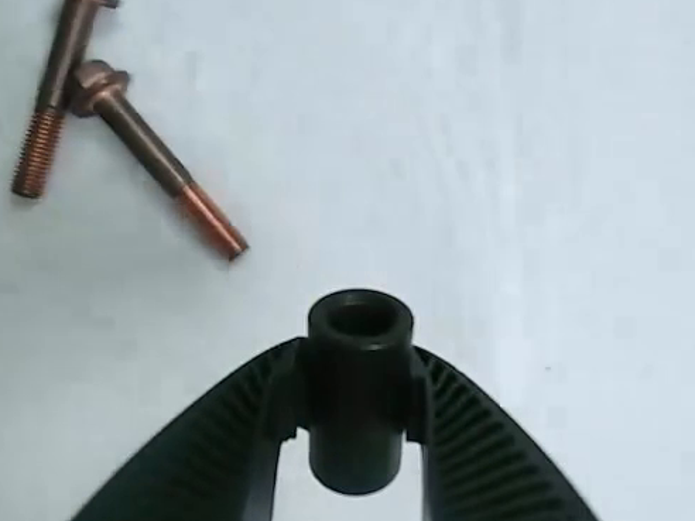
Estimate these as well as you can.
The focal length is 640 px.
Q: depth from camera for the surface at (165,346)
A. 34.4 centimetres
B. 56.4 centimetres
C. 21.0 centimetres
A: C. 21.0 centimetres
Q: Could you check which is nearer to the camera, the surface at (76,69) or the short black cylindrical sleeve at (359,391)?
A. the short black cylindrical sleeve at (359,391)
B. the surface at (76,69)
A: A. the short black cylindrical sleeve at (359,391)
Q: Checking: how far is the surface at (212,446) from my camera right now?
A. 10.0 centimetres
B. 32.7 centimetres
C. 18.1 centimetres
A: A. 10.0 centimetres
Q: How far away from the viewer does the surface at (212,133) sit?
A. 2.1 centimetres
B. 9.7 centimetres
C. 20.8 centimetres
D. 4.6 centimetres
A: C. 20.8 centimetres
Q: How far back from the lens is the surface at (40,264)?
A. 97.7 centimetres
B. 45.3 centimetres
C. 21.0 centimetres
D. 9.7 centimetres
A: C. 21.0 centimetres
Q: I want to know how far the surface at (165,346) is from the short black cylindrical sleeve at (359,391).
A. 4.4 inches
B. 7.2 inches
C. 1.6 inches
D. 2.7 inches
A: A. 4.4 inches
